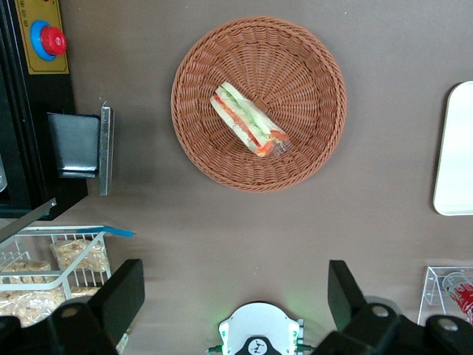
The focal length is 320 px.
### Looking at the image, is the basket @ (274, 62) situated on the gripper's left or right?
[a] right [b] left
a

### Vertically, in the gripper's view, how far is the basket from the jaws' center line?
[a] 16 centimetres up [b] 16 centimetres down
a

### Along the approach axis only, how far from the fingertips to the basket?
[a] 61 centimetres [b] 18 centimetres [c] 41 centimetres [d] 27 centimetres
c

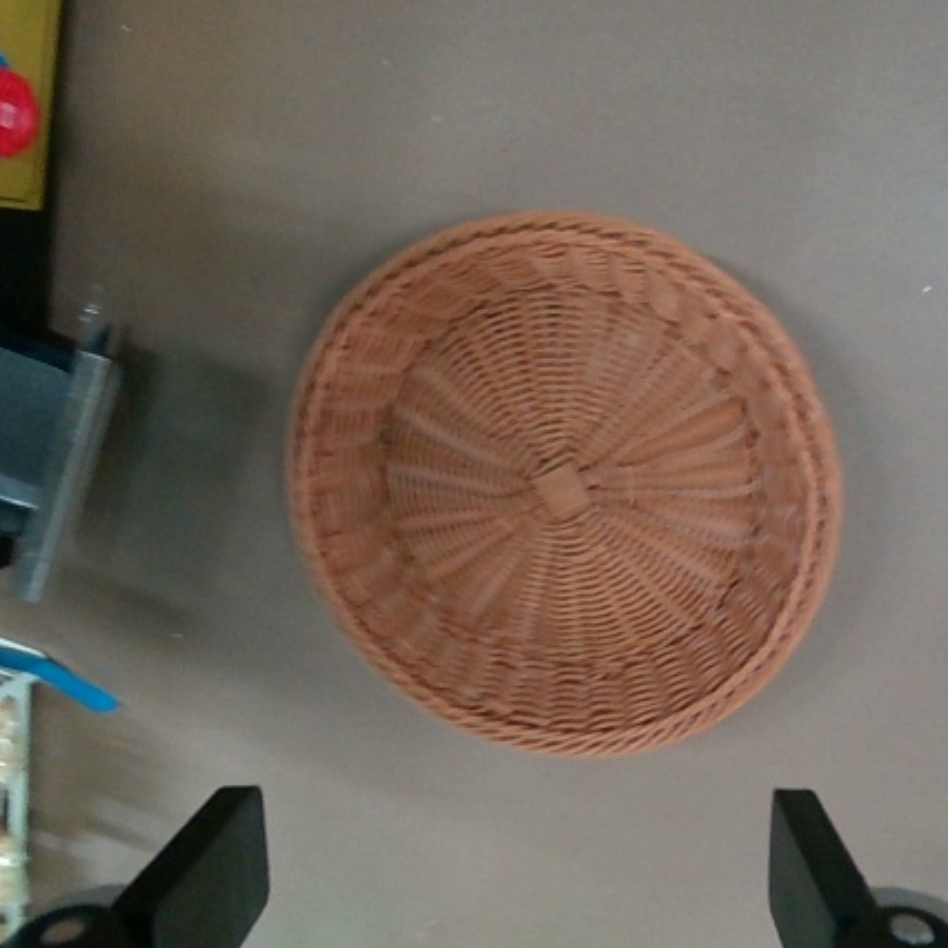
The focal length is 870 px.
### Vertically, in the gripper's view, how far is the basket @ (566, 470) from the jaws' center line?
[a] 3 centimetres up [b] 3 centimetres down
a

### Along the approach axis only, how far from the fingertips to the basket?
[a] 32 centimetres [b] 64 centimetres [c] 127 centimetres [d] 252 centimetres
a

